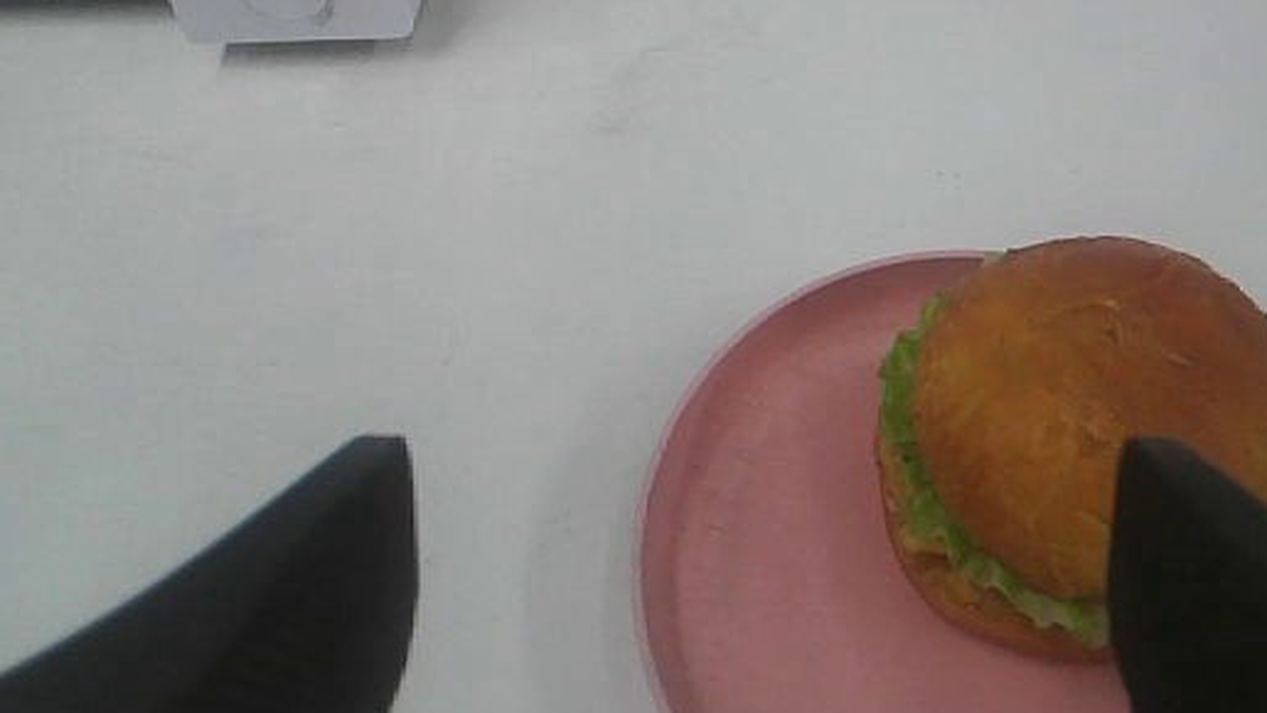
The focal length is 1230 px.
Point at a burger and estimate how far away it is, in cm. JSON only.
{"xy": [1088, 433], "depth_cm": 29.2}
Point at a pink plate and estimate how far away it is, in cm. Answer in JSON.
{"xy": [768, 645], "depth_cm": 35.3}
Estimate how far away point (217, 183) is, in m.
0.48
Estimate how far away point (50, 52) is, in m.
0.54
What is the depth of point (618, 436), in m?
0.41
